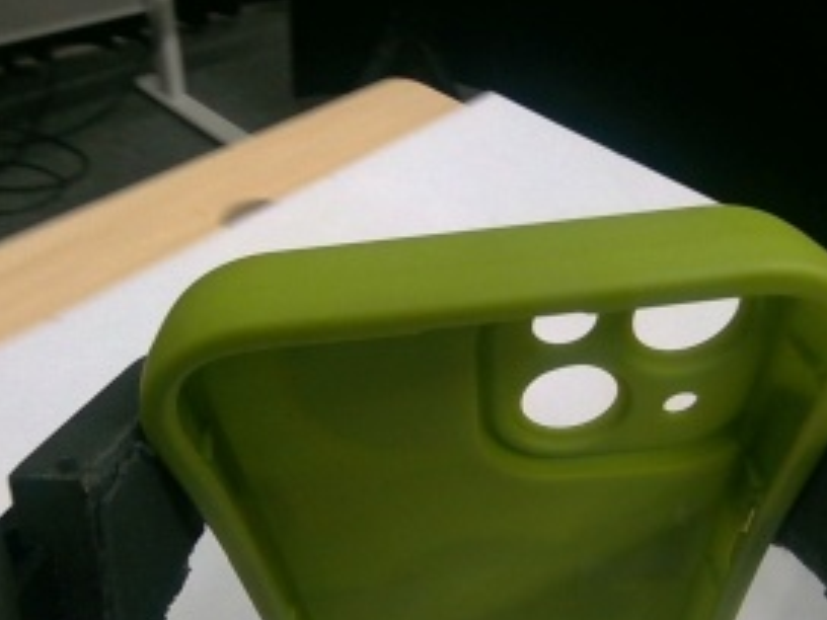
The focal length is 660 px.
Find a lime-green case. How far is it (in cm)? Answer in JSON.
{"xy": [481, 554], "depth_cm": 9.6}
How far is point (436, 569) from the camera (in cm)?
9.8
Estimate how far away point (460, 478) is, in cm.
8.7
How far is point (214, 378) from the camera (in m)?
0.075
